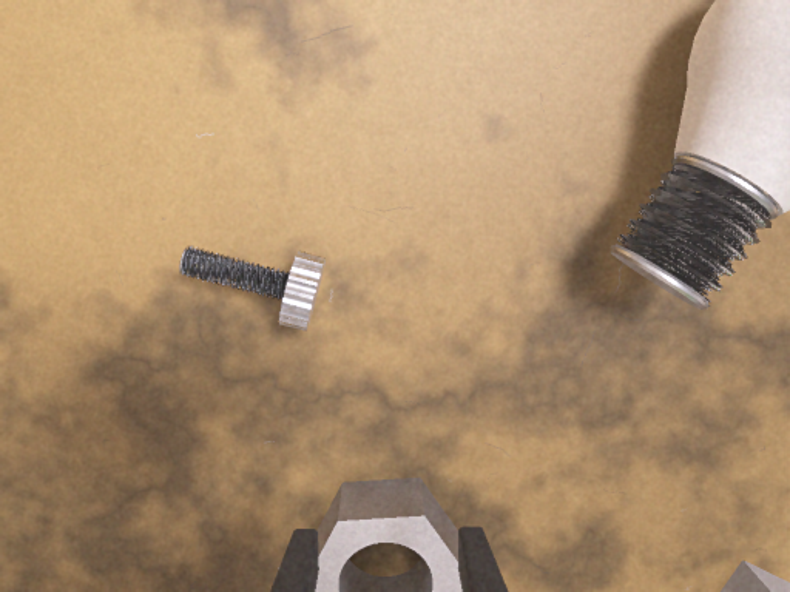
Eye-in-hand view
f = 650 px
Prompt: Vertical offset of the bulb w.r.t. gripper axis, gripper frame. I need it in inches.
Response: Up by 2.9 inches

Prompt: Which direction, left or right, aligns the end effector with the bulb?
Response: Right

Prompt: Measure how far the bolt is from the gripper's fingertips. I need it in inches.
Response: 2.8 inches

Prompt: Determine the axial distance between the fingertips and the bulb. I need it in inches.
Response: 0.9 inches

Prompt: Is the fingertip distance to pixel (x=553, y=390) shorter than 2 inches? Reply YES or NO.
Response: NO

Prompt: Are the gripper fingertips closer than 2.3 inches to pixel (x=599, y=121)? Reply YES or NO.
Response: NO

Prompt: Relative to the hand, does pixel (x=62, y=127) fall on the left or right?
Response: Left

Prompt: What's the forward offset of the nut from the fingertips along the tool axis? I need it in inches.
Response: 1.6 inches

